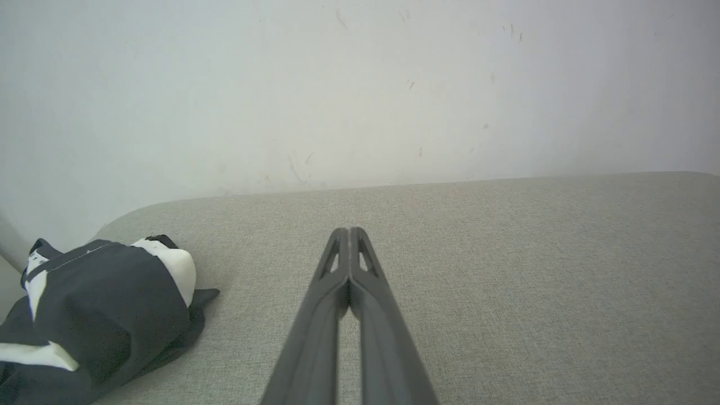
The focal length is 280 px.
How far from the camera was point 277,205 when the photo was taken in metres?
0.42

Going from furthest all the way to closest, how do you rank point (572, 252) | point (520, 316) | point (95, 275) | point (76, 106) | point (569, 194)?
point (76, 106) → point (569, 194) → point (572, 252) → point (520, 316) → point (95, 275)

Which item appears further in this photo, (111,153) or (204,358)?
(111,153)

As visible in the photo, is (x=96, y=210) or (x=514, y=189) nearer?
(x=514, y=189)

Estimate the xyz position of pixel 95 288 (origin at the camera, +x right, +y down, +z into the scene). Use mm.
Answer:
(-178, 64, 184)

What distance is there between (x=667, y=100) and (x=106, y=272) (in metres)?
0.92

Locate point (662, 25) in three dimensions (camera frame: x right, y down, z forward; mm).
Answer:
(535, -299, 453)

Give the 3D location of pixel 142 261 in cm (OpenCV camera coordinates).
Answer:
(-16.6, 5.1, 21.2)

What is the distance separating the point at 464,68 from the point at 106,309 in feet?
1.82

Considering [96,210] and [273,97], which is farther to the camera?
[96,210]

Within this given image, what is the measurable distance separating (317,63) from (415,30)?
0.560ft

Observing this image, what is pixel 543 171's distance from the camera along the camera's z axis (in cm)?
61.6

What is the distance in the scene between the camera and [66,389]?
0.573ft

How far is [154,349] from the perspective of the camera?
198 millimetres

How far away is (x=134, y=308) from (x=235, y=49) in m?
0.42

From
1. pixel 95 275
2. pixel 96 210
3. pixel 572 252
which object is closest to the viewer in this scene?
pixel 95 275

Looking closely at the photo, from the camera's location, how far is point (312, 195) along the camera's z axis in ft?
1.44

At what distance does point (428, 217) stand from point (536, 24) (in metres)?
0.39

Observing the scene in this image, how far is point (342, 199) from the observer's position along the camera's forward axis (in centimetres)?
41.6

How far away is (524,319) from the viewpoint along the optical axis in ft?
0.74

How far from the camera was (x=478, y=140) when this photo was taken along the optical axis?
0.57 meters

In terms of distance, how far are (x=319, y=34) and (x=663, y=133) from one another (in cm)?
74.6

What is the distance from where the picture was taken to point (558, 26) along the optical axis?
1.487 feet
